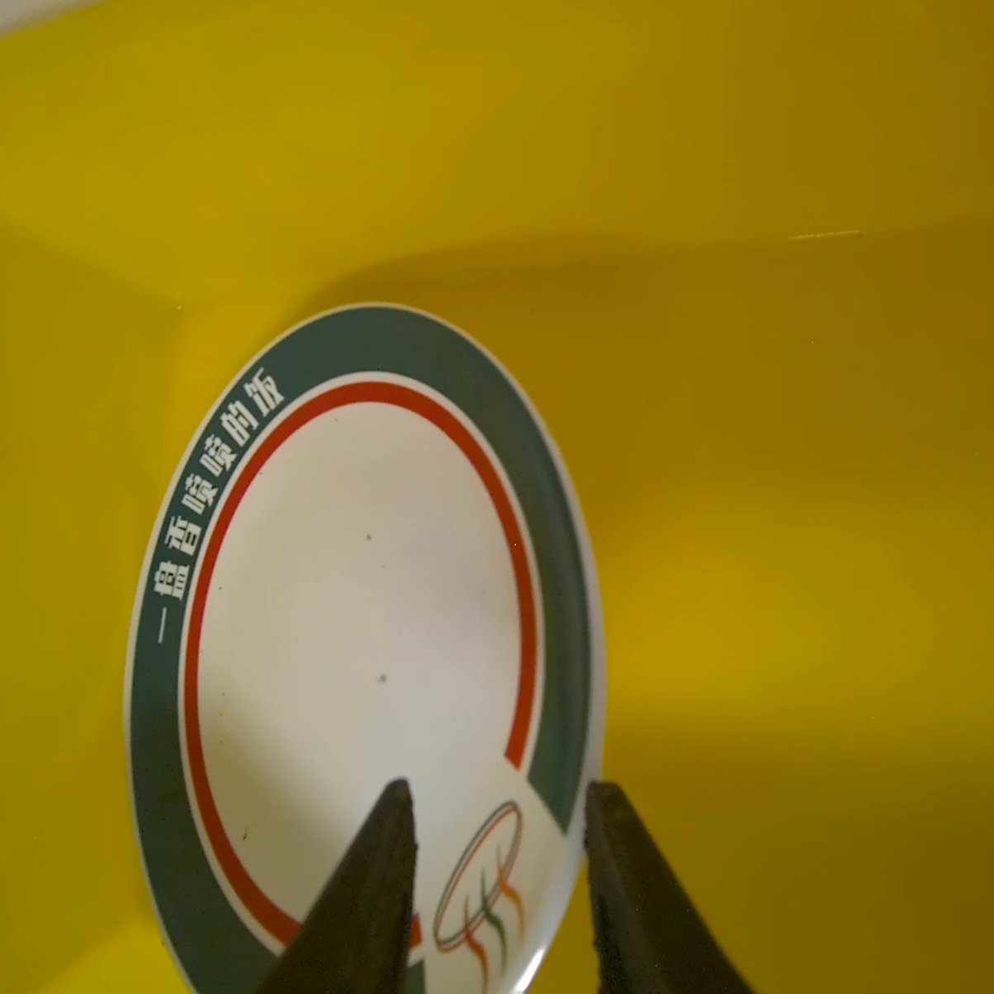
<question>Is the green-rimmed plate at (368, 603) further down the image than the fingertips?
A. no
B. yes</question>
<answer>A.</answer>
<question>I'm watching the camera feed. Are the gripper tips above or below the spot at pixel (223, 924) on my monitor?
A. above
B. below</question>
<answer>A.</answer>
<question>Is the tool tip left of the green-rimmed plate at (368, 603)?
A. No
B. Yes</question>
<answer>A.</answer>
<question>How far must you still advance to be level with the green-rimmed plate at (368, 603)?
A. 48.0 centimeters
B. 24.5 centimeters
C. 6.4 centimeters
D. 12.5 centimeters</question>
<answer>C.</answer>
